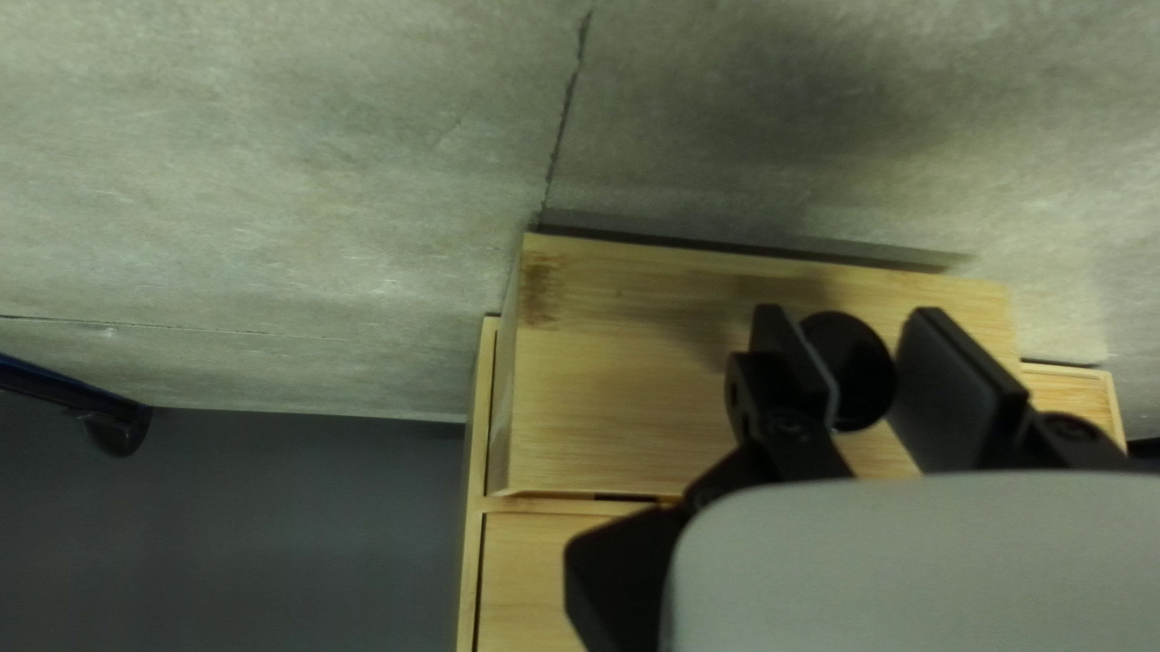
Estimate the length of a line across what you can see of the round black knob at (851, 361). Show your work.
True size: about 2.9 cm
Edge pixels: (835, 311), (872, 424)
Size in the image = sqrt((872 - 835)^2 + (424 - 311)^2) = 119 px
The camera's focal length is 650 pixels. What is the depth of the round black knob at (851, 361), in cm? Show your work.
Distance from the camera = focal length * true size / size in the image = 650 * 2.9 / 119 = 15.8 cm
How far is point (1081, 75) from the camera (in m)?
0.129
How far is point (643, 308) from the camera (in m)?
0.177
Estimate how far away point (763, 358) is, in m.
0.144
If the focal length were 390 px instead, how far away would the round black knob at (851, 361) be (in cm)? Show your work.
Distance from the camera = focal length * true size / size in the image = 390 * 2.9 / 119 = 9.5 cm
